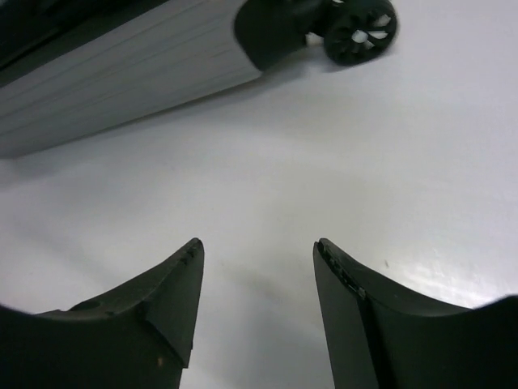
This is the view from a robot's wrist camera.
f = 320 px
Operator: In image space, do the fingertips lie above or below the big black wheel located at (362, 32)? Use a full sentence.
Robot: In the image, the fingertips are below the big black wheel located at (362, 32).
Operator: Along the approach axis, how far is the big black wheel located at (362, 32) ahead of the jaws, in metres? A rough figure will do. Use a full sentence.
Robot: In the gripper's forward direction, the gap from the tips to the big black wheel located at (362, 32) measures 0.15 m.
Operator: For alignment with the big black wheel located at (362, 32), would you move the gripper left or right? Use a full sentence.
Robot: Relative to the gripper, the big black wheel located at (362, 32) is on the right.
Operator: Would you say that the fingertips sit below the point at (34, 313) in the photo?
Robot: No.
